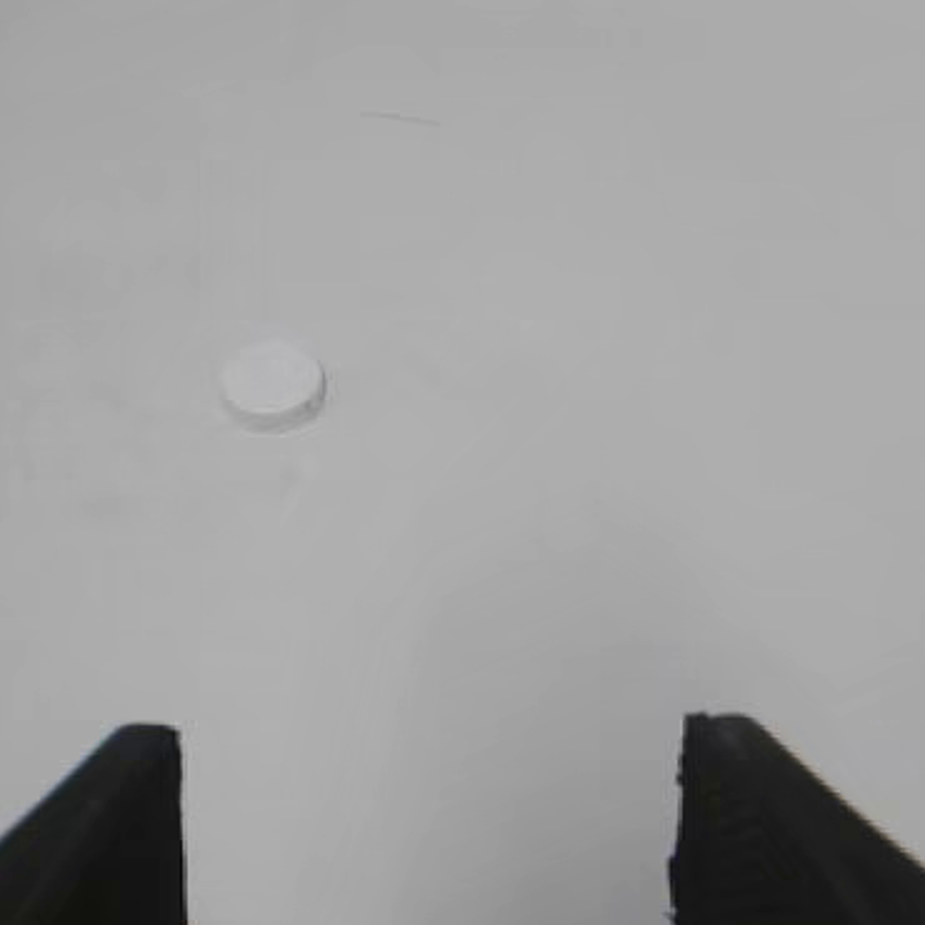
[request] what's the side-to-side gap from the fingers to the white cap at (x=276, y=386)
Use a full sentence.
[reply] Centering the tool tip on the white cap at (x=276, y=386) calls for a sideways translation of 0.054 m to the left.
[request] How much approach distance remains between the fingertips and the white cap at (x=276, y=386)? Use a full sentence.
[reply] The forward distance from the fingertips along the approach axis to the white cap at (x=276, y=386) is 0.352 m.
